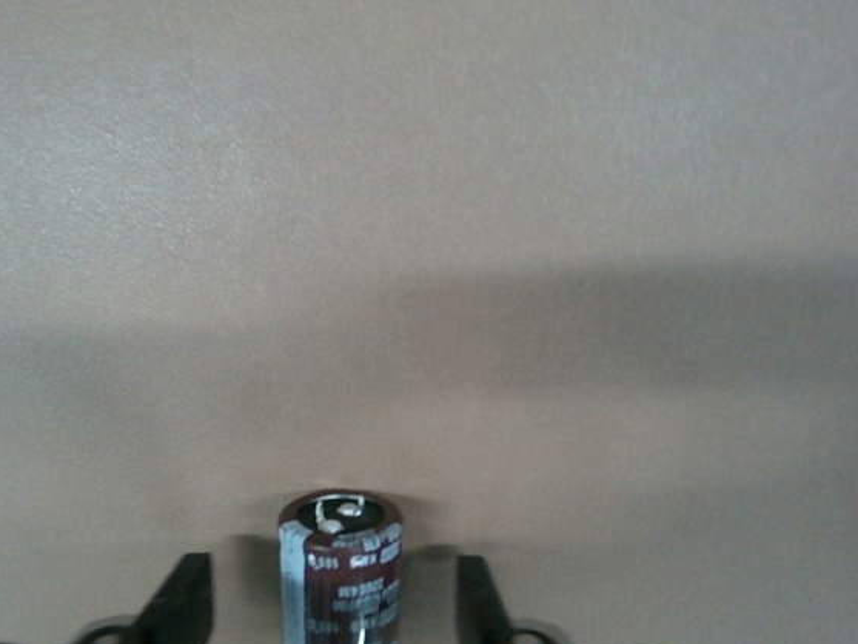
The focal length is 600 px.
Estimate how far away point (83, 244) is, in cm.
14.9
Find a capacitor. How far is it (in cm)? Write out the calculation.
Position in the image: (339, 535)
Edge pixels: (282, 602), (398, 602)
Size in pixels = 398 - 282 = 116 px
Physical size ≈ 2.7 cm
Distance = focal length * physical size / size in pixels = 600 * 2.7 / 116 = 14.0 cm
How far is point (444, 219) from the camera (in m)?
0.14
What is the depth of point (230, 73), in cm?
13.8
